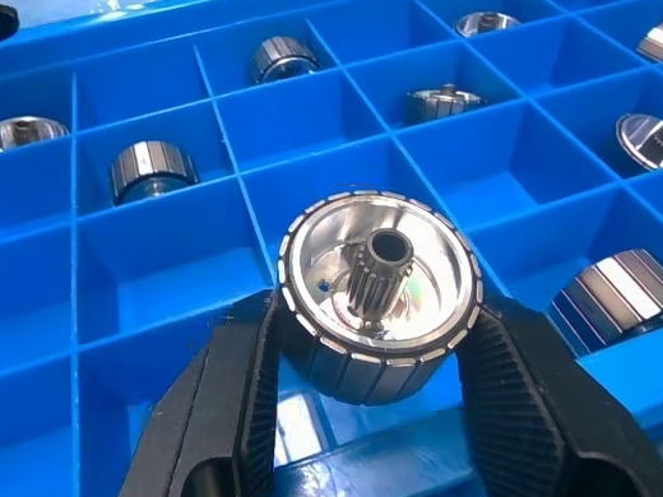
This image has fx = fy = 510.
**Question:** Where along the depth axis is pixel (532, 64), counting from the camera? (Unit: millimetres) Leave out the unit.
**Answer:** 228

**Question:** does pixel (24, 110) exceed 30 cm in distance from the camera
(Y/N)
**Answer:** N

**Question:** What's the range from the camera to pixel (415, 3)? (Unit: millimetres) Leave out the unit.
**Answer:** 232

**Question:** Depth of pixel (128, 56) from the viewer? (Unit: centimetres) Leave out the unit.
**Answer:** 20.7

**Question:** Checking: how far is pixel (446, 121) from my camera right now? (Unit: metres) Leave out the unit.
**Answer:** 0.180

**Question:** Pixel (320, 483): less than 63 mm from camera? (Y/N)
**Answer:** N

